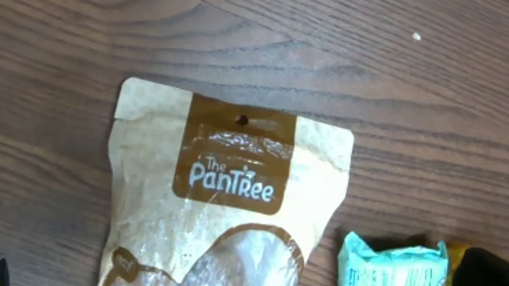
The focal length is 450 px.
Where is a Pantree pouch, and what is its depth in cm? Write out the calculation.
Position in the image: (231, 171)
Edge pixels: (112, 221), (305, 258)
Span in pixels = sqrt((305 - 112)**2 + (258 - 221)**2) = 197 px
Real span ~ 12.6 cm
Distance from the camera = focal length * real span / span in pixels = 450 * 12.6 / 197 = 28.8 cm
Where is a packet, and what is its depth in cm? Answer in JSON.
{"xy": [394, 281], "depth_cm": 28.9}
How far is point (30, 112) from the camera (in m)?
0.281
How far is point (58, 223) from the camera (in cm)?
28.8
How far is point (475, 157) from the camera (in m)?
0.323
